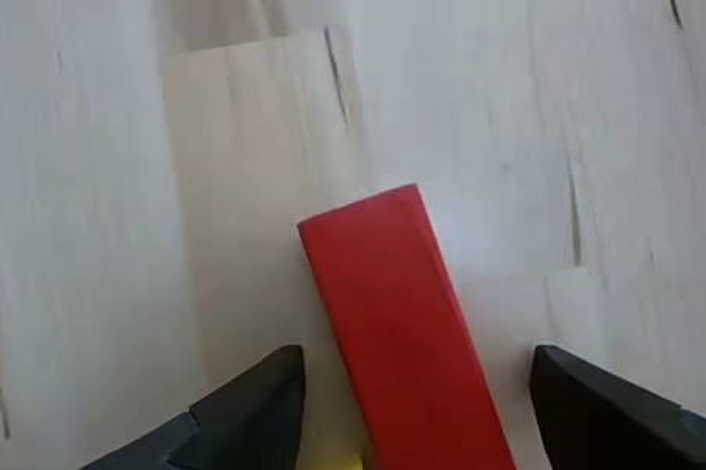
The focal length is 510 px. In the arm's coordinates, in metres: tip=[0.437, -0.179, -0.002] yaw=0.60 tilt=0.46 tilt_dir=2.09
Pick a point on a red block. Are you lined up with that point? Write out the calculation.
Red block: at (447, 467)
Going straight down, the gripper lands at: (417, 370)
Gap right in the image ≈ 0.002 m
Gap up in the image ≈ -0.015 m
Image right, in the arm's axes = (cos(yaw), sin(yaw)) = (cos(0.60), sin(0.60)) = (0.825, 0.565)
Image up, in the arm's axes = (-sin(yaw), cos(yaw)) = (-0.565, 0.825)
Move = gap right × image right + gap up × image up = 0.002 × (0.825, 0.565) + (-0.015) × (-0.565, 0.825) = (0.010, -0.011) m
New position = tip + move = (0.437, -0.179) + (0.010, -0.011) = (0.447, -0.190) m
Distance to move = √(0.010² + (-0.011)²) = 0.015 m
Lined up (within 0.02 m)? 0.015 < 0.02, so yes
